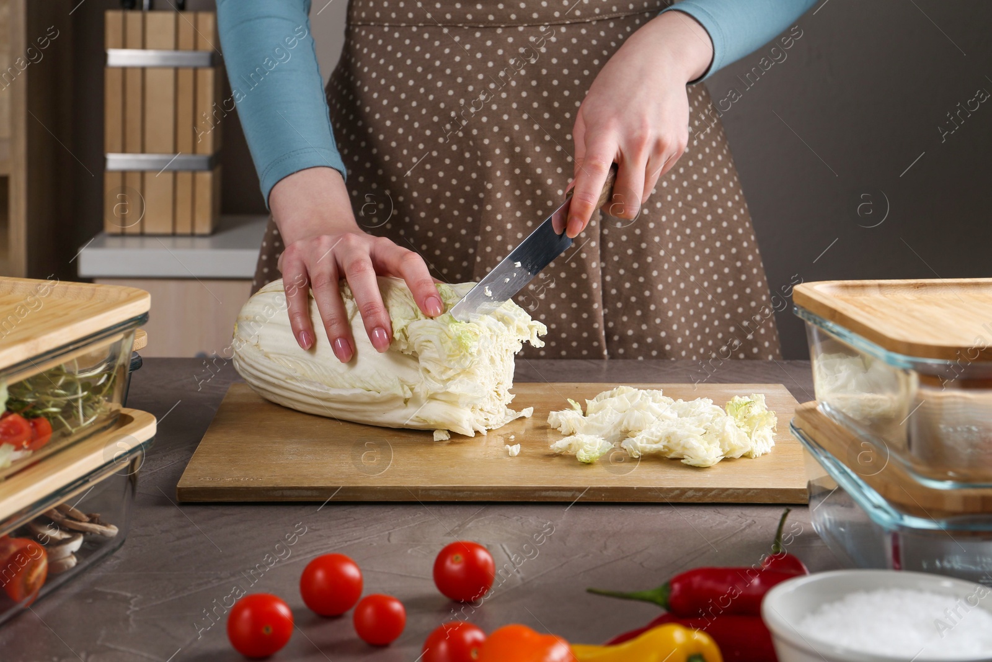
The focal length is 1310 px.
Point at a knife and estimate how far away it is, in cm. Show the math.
Pixel: (525, 261)
Edges: (457, 319), (616, 175)
Apparent size = √((616 - 457)² + (319 - 175)²) = 215 px
Actual size ≈ 14.9 cm
Depth = focal length × actual size / apparent size = 1310 × 14.9 / 215 = 90.8 cm
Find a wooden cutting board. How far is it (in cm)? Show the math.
Pixel: (464, 463)
Edges: (196, 458), (801, 463)
Apparent size = √((801 - 196)² + (463 - 458)²) = 605 px
Actual size ≈ 38.5 cm
Depth = focal length × actual size / apparent size = 1310 × 38.5 / 605 = 83.4 cm
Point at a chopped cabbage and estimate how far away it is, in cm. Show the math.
Pixel: (396, 376)
Edges: (235, 352), (539, 347)
Apparent size = √((539 - 235)² + (352 - 347)²) = 304 px
Actual size ≈ 21.3 cm
Depth = focal length × actual size / apparent size = 1310 × 21.3 / 304 = 91.8 cm
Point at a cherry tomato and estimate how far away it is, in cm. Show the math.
Pixel: (332, 585)
Edges: (307, 605), (356, 564)
Apparent size = √((356 - 307)² + (605 - 564)²) = 64 px
Actual size ≈ 3.3 cm
Depth = focal length × actual size / apparent size = 1310 × 3.3 / 64 = 67.5 cm
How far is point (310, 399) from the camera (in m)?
0.929
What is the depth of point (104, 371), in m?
0.709
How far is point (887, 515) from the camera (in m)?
0.644
